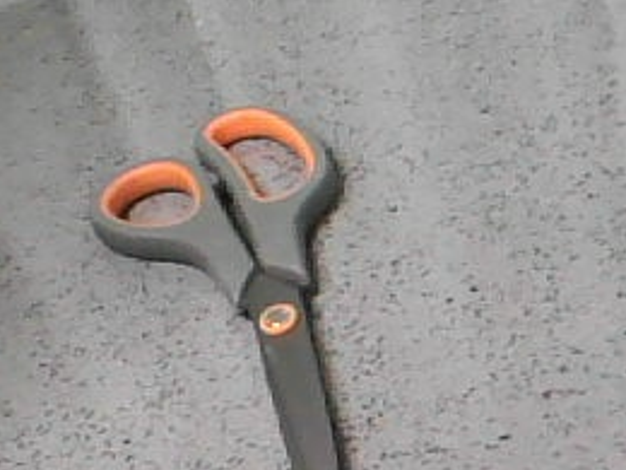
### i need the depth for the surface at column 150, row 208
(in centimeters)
39.5 cm

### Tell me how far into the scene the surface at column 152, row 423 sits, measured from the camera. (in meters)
0.308 m

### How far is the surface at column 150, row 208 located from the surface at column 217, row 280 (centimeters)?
6.3 cm

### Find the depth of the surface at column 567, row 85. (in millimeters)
392 mm

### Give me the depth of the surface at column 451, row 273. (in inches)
12.9 in

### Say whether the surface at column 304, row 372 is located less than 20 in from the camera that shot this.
yes

